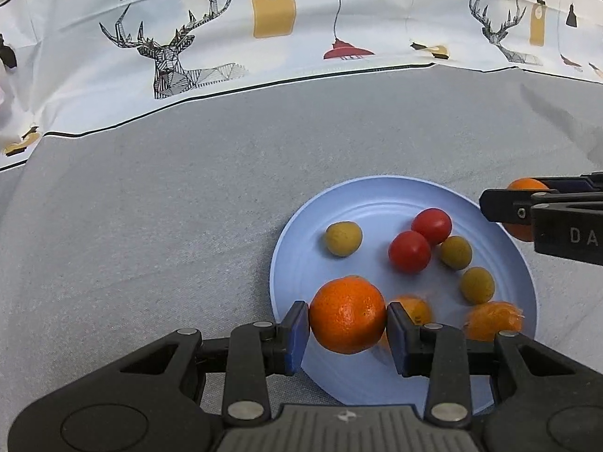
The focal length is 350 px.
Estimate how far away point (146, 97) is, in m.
0.36
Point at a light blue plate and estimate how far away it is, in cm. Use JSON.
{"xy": [313, 222], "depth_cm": 26.6}
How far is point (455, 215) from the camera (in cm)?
29.7
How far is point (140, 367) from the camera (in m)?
0.07
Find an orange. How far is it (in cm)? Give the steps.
Position in the image: (348, 314)
Edge pixels: (346, 276), (349, 354)
Size in pixels = √((349 - 346)² + (354 - 276)²) = 78 px
Actual size ≈ 3.4 cm
Depth = focal length × actual size / size in pixels = 350 × 3.4 / 78 = 15.3 cm
